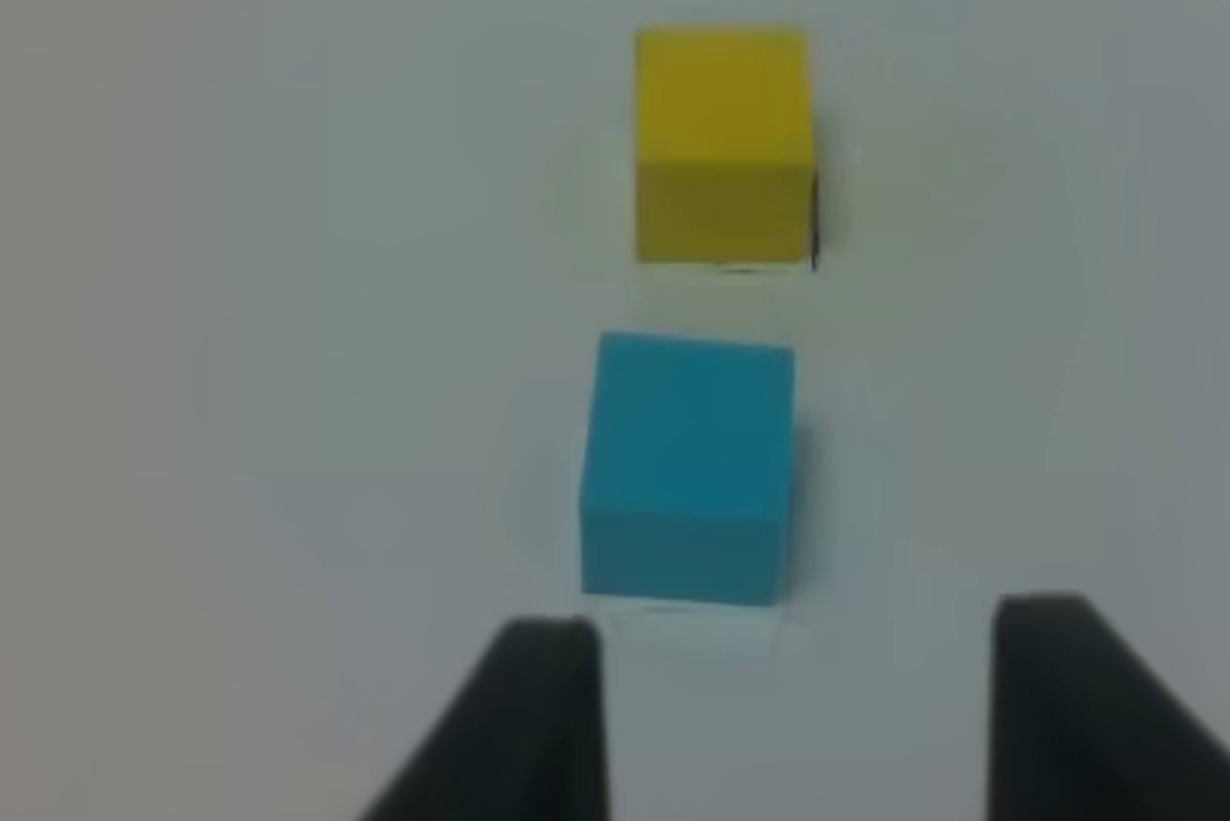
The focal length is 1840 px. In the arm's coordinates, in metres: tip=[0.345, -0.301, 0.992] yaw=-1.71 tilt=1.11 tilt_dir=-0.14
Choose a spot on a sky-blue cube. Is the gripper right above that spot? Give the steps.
Sky-blue cube: pixel (689, 465)
Where the gripper would land: below the picture
Offset right in the picture ≈ 0.000 m
Offset up in the picture ≈ 0.148 m
Picture right, in the arm's axes = (cos(yaw), sin(yaw)) = (cos(-1.71), sin(-1.71)) = (-0.139, -0.990)
Picture up, in the arm's axes = (-sin(yaw), cos(yaw)) = (0.990, -0.139)
Move = offset right * picture right + offset up * picture up = 0.000 * (-0.139, -0.990) + 0.148 * (0.990, -0.139) = (0.147, -0.021) m
Target = tip + move = (0.345, -0.301) + (0.147, -0.021) = (0.492, -0.322) m
Distance to move = sqrt(0.147^2 + (-0.021)^2) = 0.148 m
Lined up (within 0.02 m)? 0.148 >= 0.02, so no
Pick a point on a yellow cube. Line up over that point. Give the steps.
Yellow cube: pixel (722, 146)
Where the gripper would land: below the picture
Offset right in the picture ≈ 0.008 m
Offset up in the picture ≈ 0.229 m
Picture right, in the arm's axes = (cos(yaw), sin(yaw)) = (cos(-1.71), sin(-1.71)) = (-0.139, -0.990)
Picture up, in the arm's axes = (-sin(yaw), cos(yaw)) = (0.990, -0.139)
Move = offset right * picture right + offset up * picture up = 0.008 * (-0.139, -0.990) + 0.229 * (0.990, -0.139) = (0.226, -0.040) m
Target = tip + move = (0.345, -0.301) + (0.226, -0.040) = (0.571, -0.341) m
Distance to move = sqrt(0.226^2 + (-0.040)^2) = 0.230 m
Lined up before the move (within 0.02 m)? 0.230 >= 0.02, so no
